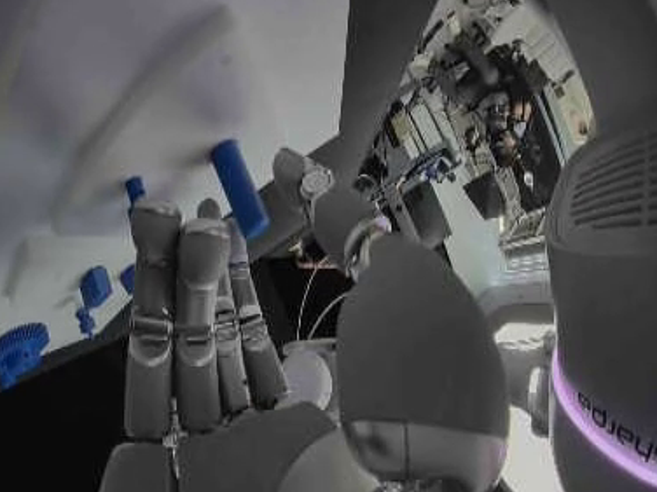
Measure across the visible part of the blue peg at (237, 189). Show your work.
True size ≈ 1.5 cm
Edges: (225, 195), (254, 183)
Size in the image = √((254 − 225)² + (195 − 183)²) = 31 px
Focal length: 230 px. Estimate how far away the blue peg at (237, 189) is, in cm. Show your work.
Depth = focal length × true size ÷ size in the image = 230 × 1.5 ÷ 31 = 11.1 cm
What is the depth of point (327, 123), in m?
0.18
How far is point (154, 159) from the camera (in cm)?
9.3
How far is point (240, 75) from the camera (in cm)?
8.6
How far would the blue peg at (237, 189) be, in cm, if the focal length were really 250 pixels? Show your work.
Depth = focal length × true size ÷ size in the image = 250 × 1.5 ÷ 31 = 12.1 cm
